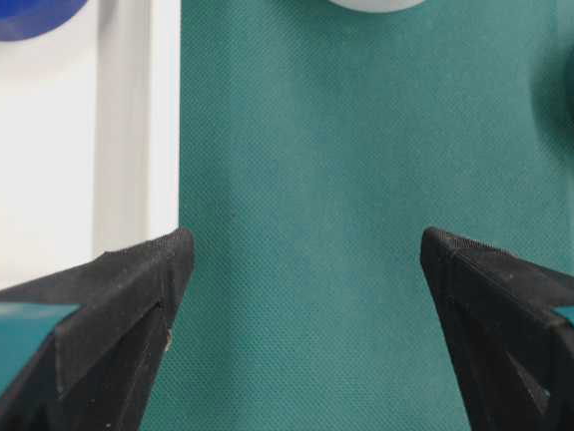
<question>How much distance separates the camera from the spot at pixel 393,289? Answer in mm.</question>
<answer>235 mm</answer>
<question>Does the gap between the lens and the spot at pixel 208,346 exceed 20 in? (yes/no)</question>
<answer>no</answer>
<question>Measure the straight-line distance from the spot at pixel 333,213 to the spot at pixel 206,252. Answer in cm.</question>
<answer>5.0 cm</answer>
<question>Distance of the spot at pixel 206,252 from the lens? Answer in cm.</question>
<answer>23.8 cm</answer>
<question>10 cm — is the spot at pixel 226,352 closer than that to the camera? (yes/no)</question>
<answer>no</answer>
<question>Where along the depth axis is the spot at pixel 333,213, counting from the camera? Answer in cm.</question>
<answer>24.0 cm</answer>
